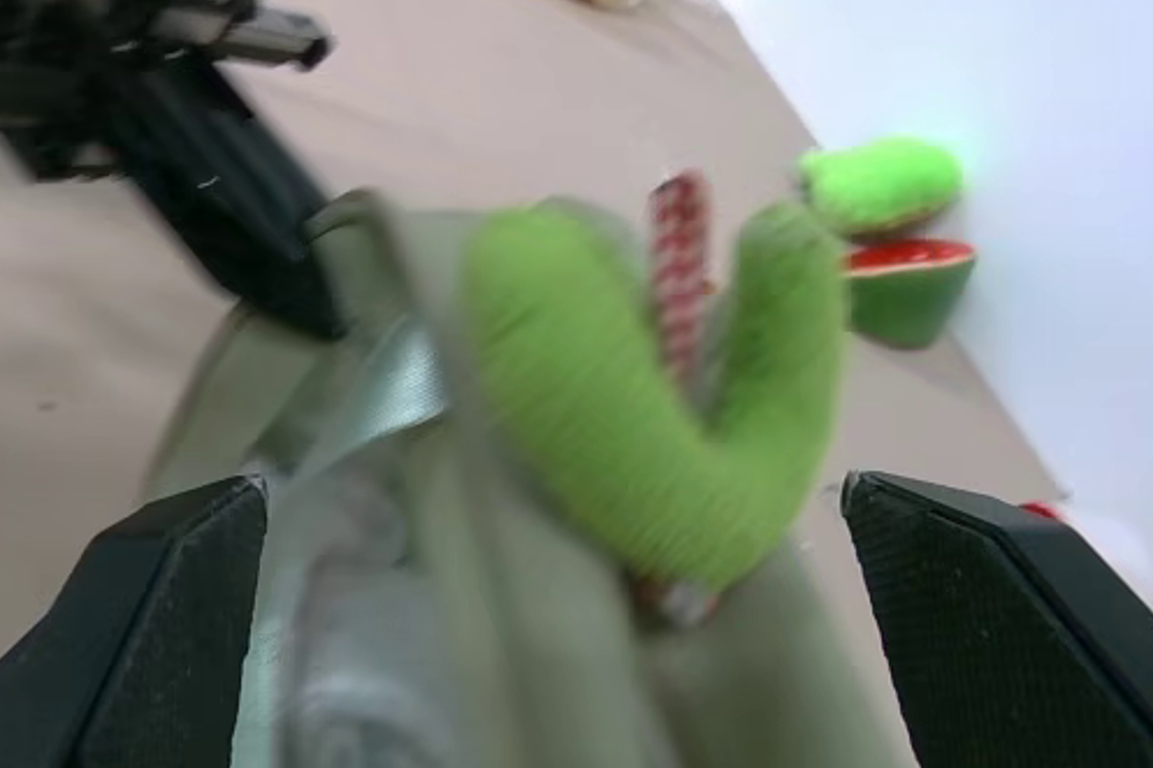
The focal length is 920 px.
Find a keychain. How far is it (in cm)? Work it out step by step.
Pixel: (641, 407)
Edge pixels: (489, 401), (837, 398)
Apparent size = √((837 − 489)² + (401 − 398)²) = 348 px
Real size ≈ 5.3 cm
Distance = focal length × real size ÷ apparent size = 920 × 5.3 ÷ 348 = 14.0 cm
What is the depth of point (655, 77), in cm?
67.2
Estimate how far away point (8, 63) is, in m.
0.178
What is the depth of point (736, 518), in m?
0.131
